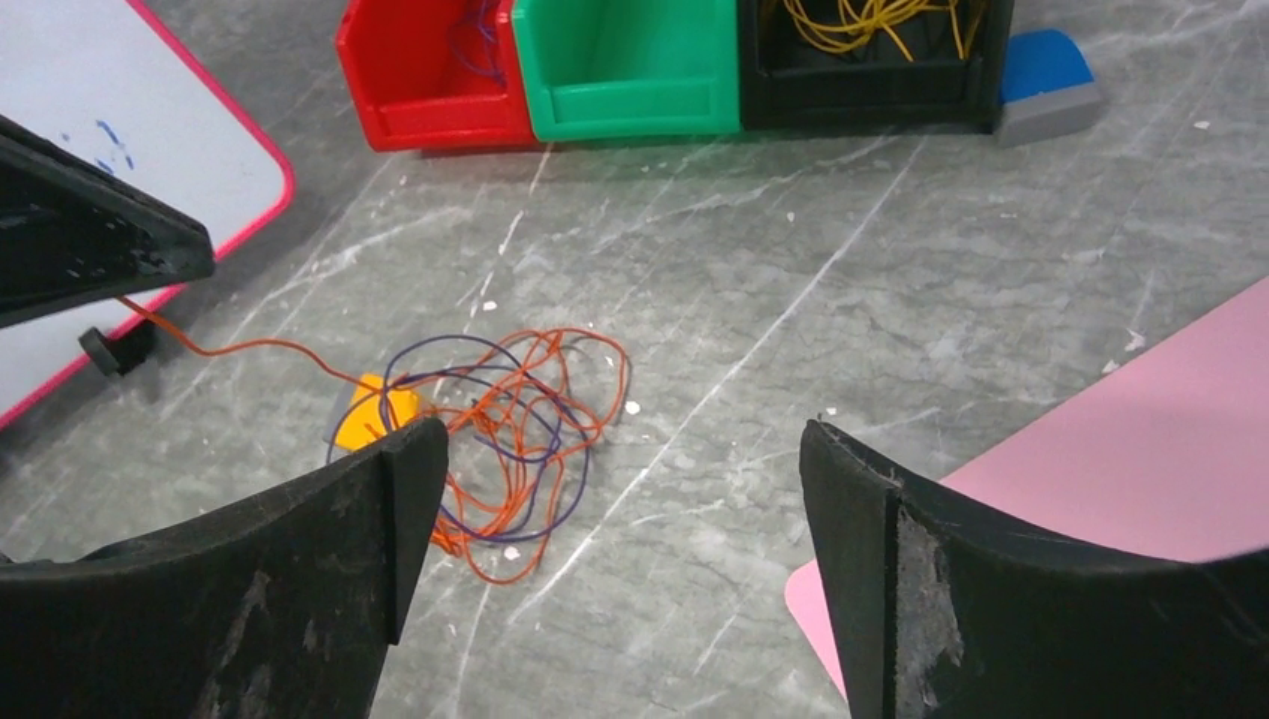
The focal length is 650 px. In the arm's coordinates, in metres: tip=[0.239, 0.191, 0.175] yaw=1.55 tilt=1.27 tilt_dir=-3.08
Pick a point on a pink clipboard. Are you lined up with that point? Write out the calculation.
Pink clipboard: pixel (1135, 471)
Going straight down, the gripper lands at: (737, 530)
Gap right in the picture ≈ 0.164 m
Gap up in the picture ≈ 0.015 m
Picture right, in the arm's axes = (cos(yaw), sin(yaw)) = (cos(1.55), sin(1.55)) = (0.021, 1.000)
Picture up, in the arm's axes = (-sin(yaw), cos(yaw)) = (-1.000, 0.021)
Move = gap right × picture right + gap up × picture up = 0.164 × (0.021, 1.000) + 0.015 × (-1.000, 0.021) = (-0.012, 0.164) m
New position = tip + move = (0.239, 0.191) + (-0.012, 0.164) = (0.227, 0.355) m
Distance to move = √((-0.012)² + 0.164²) = 0.164 m
Lined up (within 0.02 m)? 0.164 ≥ 0.02, so no
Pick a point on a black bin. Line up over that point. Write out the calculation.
Black bin: pixel (808, 89)
Going straight down, the gripper lands at: (737, 530)
Gap right in the picture ≈ 0.055 m
Gap up in the picture ≈ 0.205 m
Picture right, in the arm's axes = (cos(yaw), sin(yaw)) = (cos(1.55), sin(1.55)) = (0.021, 1.000)
Picture up, in the arm's axes = (-sin(yaw), cos(yaw)) = (-1.000, 0.021)
Move = gap right × picture right + gap up × picture up = 0.055 × (0.021, 1.000) + 0.205 × (-1.000, 0.021) = (-0.204, 0.059) m
New position = tip + move = (0.239, 0.191) + (-0.204, 0.059) = (0.035, 0.250) m
Distance to move = √((-0.204)² + 0.059²) = 0.212 m
Lined up to begin with (within 0.02 m)? 0.212 ≥ 0.02, so no
